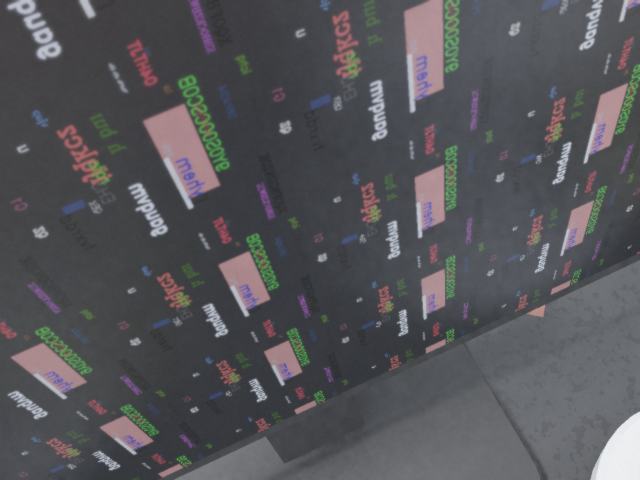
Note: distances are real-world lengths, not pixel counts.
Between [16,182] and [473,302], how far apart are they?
234 mm

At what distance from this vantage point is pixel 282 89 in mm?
199

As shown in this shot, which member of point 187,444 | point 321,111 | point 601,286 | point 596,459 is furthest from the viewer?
point 601,286

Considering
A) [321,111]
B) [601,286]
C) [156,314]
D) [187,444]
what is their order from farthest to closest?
1. [601,286]
2. [187,444]
3. [156,314]
4. [321,111]

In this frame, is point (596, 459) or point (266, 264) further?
point (596, 459)

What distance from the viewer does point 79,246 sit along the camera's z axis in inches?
8.46

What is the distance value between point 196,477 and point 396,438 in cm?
12.7

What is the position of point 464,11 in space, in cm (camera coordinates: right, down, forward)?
(4.0, -6.3, 20.4)

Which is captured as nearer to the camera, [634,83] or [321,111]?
[321,111]

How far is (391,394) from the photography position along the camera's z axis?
1.555 feet

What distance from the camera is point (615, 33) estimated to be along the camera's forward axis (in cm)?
24.0

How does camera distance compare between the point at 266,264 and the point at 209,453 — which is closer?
the point at 266,264

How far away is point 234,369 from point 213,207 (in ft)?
0.357

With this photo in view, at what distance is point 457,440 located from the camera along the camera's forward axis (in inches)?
17.82

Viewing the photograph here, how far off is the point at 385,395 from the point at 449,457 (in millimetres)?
55

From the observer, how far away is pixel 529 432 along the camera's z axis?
0.459 m

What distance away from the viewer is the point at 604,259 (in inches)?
15.18

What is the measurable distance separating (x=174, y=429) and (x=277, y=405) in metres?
0.052

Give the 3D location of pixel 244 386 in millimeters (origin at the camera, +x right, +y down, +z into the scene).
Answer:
(-33, 65, 330)

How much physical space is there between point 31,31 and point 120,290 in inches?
4.01

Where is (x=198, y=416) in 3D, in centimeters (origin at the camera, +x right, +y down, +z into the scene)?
(-5.5, 7.9, 33.5)

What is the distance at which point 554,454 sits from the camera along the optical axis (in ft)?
1.476

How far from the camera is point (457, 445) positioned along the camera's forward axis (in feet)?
1.480
